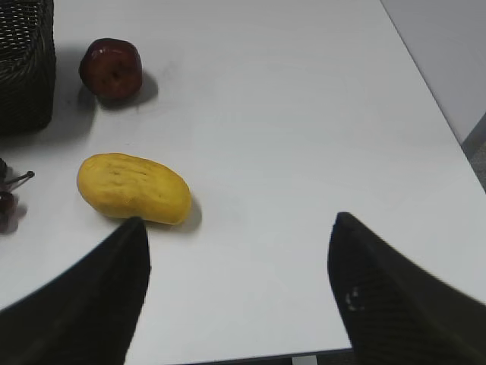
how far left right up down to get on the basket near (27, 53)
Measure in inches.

Translate 8.3 in left and 0.8 in up.

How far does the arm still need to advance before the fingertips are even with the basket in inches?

I'd say 12.0 in.

